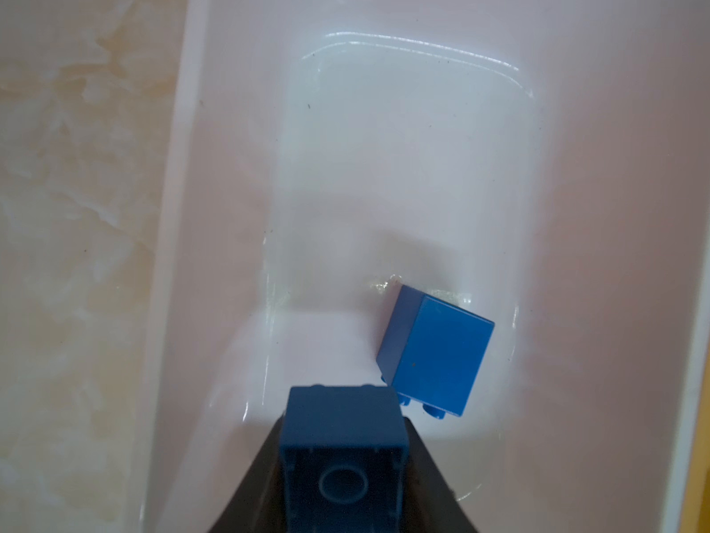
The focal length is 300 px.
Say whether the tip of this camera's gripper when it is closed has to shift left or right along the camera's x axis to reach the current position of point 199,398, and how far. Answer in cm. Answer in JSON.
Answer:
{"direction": "left", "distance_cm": 5.1}

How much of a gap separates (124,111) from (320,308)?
12.8 cm

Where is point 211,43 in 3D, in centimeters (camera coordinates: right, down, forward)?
(-4.0, -5.8, 8.0)

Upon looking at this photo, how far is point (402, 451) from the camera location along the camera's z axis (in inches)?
2.92

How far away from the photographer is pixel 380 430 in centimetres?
7.8

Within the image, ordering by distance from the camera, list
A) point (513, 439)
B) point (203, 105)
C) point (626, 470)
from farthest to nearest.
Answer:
point (513, 439)
point (626, 470)
point (203, 105)

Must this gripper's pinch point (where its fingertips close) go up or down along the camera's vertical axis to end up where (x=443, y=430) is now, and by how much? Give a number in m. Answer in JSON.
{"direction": "down", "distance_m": 0.029}

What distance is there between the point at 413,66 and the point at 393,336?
0.394 feet

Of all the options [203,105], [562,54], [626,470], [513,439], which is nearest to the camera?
[203,105]

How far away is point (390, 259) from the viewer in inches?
5.85

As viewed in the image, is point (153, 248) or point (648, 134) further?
point (153, 248)

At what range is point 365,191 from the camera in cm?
14.6

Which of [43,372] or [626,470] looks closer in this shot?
[626,470]

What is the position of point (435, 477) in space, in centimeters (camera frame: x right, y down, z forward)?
(1.8, 4.5, 7.0)

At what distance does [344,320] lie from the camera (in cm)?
14.8

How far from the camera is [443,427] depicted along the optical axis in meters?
0.16

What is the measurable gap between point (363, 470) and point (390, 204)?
0.347ft

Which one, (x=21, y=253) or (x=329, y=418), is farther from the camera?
(x=21, y=253)

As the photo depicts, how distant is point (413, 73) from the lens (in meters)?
0.14

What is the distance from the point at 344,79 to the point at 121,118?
107 millimetres

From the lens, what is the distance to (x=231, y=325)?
0.13 m

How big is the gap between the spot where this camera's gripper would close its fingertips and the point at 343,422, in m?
0.02

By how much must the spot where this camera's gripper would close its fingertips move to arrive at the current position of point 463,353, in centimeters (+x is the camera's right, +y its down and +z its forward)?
(4.8, -1.7, 2.6)

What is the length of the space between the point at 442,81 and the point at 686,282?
118 mm

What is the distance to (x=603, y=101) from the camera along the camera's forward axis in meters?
0.13

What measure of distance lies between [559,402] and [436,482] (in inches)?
3.94

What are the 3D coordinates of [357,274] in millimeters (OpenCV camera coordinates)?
(1, 4, 147)
